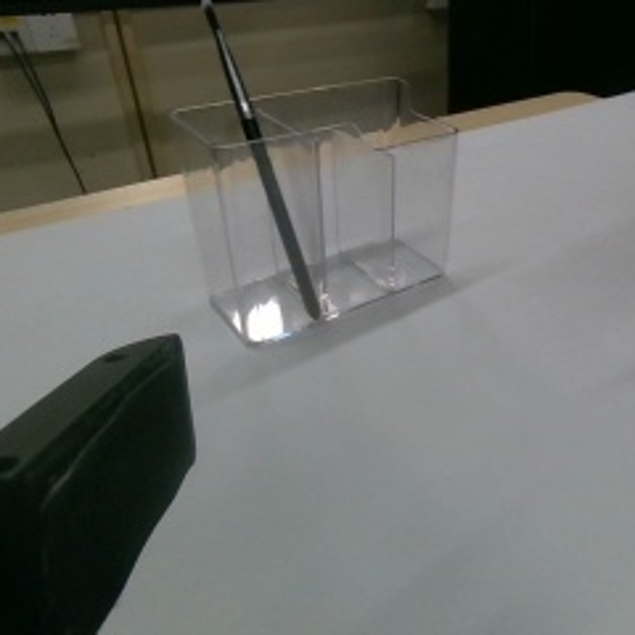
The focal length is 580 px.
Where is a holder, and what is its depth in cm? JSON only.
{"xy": [361, 154], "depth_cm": 26.0}
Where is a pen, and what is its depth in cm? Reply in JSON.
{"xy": [244, 107], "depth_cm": 26.9}
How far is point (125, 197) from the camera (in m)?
0.475
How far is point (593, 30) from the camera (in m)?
1.292
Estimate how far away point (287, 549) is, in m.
0.193
